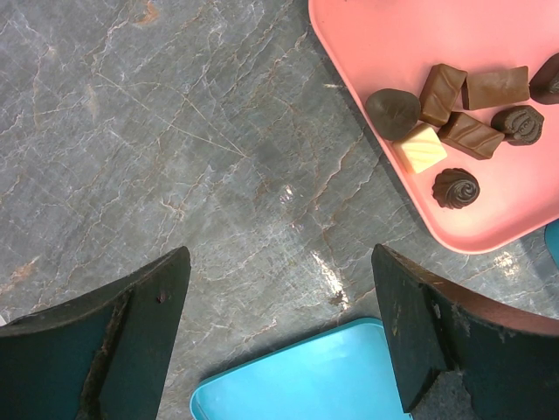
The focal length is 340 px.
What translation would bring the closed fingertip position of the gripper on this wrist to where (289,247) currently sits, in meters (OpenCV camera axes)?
(0.006, 0.009, 0.115)

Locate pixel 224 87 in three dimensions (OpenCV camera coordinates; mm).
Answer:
(-43, -89, 245)

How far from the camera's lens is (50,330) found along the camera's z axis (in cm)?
6.2

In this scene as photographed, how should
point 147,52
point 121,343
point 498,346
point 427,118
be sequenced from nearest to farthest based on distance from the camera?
point 498,346, point 121,343, point 427,118, point 147,52

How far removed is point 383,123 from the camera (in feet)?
0.714

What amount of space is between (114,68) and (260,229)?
16.1cm

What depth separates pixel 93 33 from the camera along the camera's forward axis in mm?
248

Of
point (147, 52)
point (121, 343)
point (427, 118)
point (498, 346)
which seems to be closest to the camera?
point (498, 346)

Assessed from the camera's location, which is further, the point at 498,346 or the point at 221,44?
the point at 221,44

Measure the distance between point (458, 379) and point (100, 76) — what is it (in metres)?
0.286

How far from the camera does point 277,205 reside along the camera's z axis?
10.20 inches

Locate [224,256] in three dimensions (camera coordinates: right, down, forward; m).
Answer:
(-0.047, 0.036, 0.273)

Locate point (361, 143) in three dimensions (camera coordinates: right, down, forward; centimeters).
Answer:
(5.4, -4.8, 24.3)

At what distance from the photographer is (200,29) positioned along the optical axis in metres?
0.239

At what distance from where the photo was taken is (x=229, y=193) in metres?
0.261

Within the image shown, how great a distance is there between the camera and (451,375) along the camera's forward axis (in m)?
0.080

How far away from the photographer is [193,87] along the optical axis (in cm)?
24.8

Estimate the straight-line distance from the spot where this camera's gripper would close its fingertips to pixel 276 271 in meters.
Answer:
0.124

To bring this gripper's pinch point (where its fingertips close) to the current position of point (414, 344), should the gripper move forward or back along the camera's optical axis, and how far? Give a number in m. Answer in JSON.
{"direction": "back", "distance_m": 0.047}

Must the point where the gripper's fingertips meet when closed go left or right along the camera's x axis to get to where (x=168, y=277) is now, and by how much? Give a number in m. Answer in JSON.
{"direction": "left", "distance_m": 0.040}

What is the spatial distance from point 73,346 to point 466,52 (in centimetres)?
25.8

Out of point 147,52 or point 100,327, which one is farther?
point 147,52

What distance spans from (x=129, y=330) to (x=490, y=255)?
9.80 inches

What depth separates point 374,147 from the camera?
242 mm

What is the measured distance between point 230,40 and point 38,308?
283 mm

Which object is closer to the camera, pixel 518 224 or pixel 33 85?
pixel 518 224

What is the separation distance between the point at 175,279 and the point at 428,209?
18.5 centimetres
